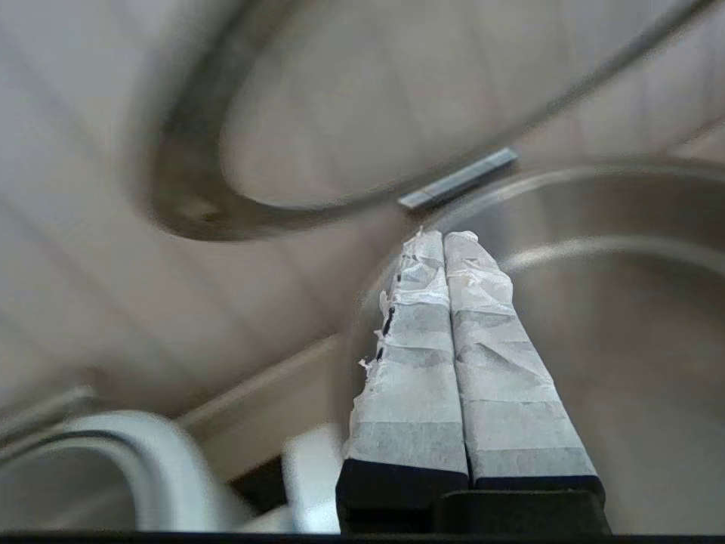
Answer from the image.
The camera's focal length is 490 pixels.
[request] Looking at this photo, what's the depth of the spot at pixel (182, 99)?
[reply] 355 millimeters
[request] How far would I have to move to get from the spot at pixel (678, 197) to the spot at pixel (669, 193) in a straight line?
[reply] 7 millimeters
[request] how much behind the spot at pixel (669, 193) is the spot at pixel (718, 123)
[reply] 148 millimeters
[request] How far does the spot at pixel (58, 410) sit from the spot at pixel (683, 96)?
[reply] 633 millimeters
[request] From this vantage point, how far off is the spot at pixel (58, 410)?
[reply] 407 millimeters
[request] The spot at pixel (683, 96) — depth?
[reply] 465 millimeters
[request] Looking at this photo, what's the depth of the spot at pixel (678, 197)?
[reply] 348 millimeters
